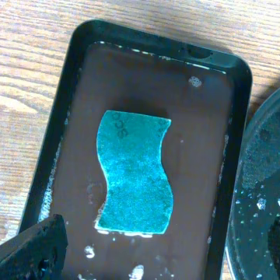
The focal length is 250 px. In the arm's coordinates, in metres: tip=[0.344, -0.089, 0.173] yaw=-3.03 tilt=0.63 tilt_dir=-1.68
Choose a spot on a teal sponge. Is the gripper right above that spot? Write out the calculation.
Teal sponge: at (136, 173)
Where the gripper would land: (142, 198)
Error right in the picture ≈ -0.006 m
Error up in the picture ≈ 0.025 m
Picture right, in the arm's axes = (cos(yaw), sin(yaw)) = (cos(-3.03), sin(-3.03)) = (-0.994, -0.111)
Picture up, in the arm's axes = (-sin(yaw), cos(yaw)) = (0.111, -0.994)
Move = error right · picture right + error up · picture up = -0.006 · (-0.994, -0.111) + 0.025 · (0.111, -0.994) = (0.009, -0.024) m
New position = tip + move = (0.344, -0.089) + (0.009, -0.024) = (0.353, -0.113) m
Distance to move = √(0.009² + (-0.024)²) = 0.026 m
Lined up (within 0.02 m)? 0.026 ≥ 0.02, so no
